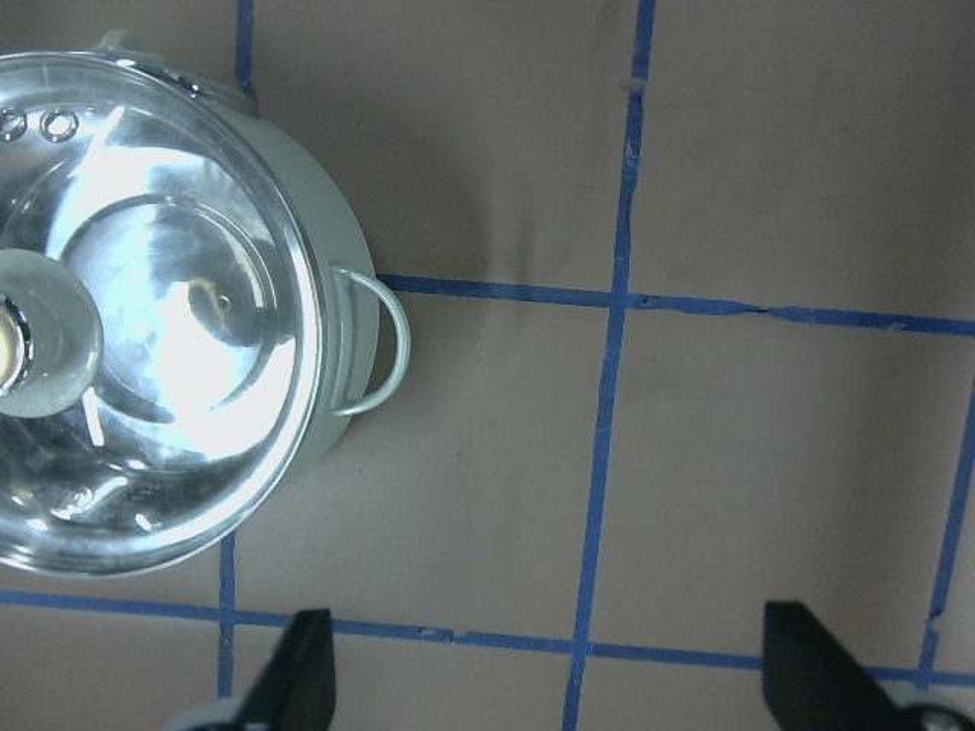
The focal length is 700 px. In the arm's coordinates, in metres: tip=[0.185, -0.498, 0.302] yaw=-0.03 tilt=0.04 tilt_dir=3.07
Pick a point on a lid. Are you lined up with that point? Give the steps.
Lid: at (130, 186)
Where the gripper would land: (527, 413)
Gap right in the picture ~ -0.221 m
Gap up in the picture ~ 0.140 m
Picture right, in the arm's axes = (cos(yaw), sin(yaw)) = (cos(-0.03), sin(-0.03)) = (1.000, -0.030)
Picture up, in the arm's axes = (-sin(yaw), cos(yaw)) = (0.030, 1.000)
Move = gap right * picture right + gap up * picture up = -0.221 * (1.000, -0.030) + 0.140 * (0.030, 1.000) = (-0.217, 0.147) m
New position = tip + move = (0.185, -0.498) + (-0.217, 0.147) = (-0.032, -0.351) m
Distance to move = sqrt((-0.217)**2 + 0.147**2) = 0.262 m
Lined up (within 0.02 m)? 0.262 >= 0.02, so no
